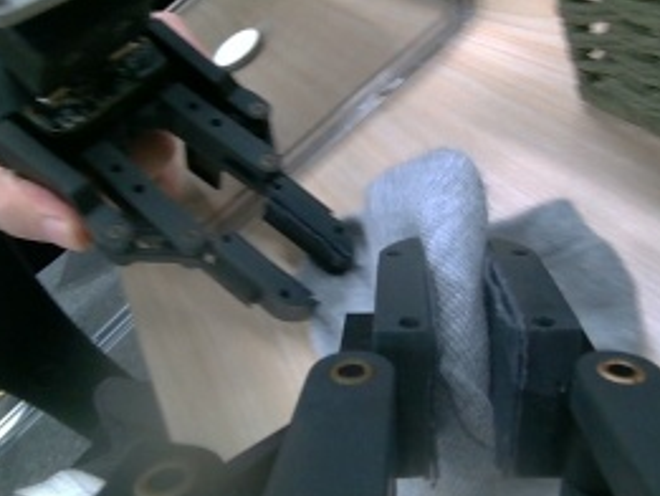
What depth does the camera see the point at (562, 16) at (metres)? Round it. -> 0.17 m.
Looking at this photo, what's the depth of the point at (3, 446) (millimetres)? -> 1383 mm.
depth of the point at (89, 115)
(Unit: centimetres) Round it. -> 19 cm.
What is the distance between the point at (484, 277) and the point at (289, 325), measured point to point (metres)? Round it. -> 0.13 m.
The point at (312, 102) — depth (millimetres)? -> 296 mm.
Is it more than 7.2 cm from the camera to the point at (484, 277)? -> Yes.
